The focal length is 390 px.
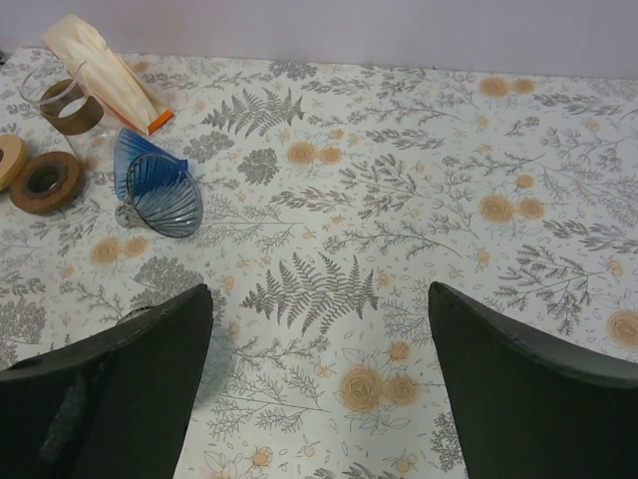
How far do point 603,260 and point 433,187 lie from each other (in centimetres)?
20.5

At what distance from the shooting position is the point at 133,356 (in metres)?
0.087

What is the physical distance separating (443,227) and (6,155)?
2.020 ft

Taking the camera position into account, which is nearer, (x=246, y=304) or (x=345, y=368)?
(x=345, y=368)

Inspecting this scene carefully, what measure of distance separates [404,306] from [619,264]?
241mm

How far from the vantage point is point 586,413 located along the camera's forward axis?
2.37 inches

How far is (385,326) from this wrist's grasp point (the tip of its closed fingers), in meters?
0.292

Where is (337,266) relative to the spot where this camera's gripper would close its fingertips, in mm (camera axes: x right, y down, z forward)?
(19, 8, 312)

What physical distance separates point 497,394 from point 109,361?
0.283ft

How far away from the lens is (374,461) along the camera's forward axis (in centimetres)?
36.9

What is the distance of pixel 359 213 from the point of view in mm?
489

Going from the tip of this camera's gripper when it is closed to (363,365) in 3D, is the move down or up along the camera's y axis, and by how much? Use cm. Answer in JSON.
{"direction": "down", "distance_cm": 10.8}

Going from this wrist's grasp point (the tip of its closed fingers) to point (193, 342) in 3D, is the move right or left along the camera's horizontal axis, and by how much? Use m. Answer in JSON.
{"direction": "left", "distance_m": 0.040}

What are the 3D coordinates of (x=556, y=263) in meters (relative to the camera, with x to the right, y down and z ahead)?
(0.261, 0.022, 0.432)

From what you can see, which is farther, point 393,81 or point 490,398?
point 393,81

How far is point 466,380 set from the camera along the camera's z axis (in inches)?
4.39

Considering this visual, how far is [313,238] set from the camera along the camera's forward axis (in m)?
0.481

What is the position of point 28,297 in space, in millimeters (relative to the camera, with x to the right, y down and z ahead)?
(-373, 68, 489)

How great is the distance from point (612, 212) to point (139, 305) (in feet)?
1.873

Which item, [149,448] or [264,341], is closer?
[149,448]

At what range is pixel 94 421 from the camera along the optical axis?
0.239 feet

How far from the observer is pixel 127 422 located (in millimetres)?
85

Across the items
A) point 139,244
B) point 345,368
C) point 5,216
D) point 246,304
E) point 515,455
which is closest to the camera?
point 515,455

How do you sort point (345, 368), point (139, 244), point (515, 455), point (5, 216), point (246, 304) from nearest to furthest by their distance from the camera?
point (515, 455)
point (345, 368)
point (246, 304)
point (139, 244)
point (5, 216)

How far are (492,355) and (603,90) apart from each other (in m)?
0.606

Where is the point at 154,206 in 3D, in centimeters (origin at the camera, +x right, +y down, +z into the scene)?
(-22.4, -5.0, 51.5)

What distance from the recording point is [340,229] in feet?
1.582
